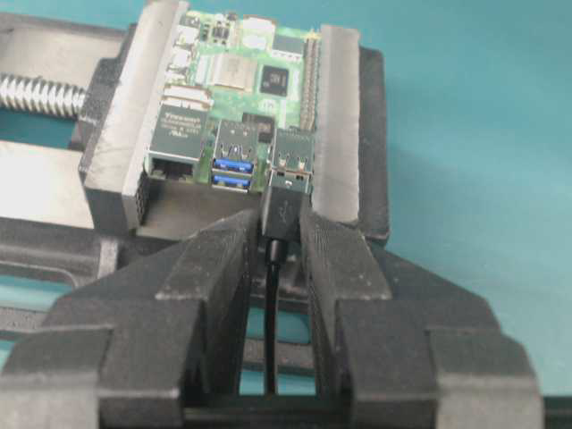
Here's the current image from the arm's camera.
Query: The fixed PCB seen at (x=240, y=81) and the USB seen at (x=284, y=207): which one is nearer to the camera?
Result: The USB.
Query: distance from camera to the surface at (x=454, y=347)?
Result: 3.0 in.
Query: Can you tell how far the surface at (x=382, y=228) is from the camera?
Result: 8.1 in.
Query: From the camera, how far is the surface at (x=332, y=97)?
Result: 9.0 in.
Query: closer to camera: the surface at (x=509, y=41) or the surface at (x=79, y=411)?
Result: The surface at (x=79, y=411).
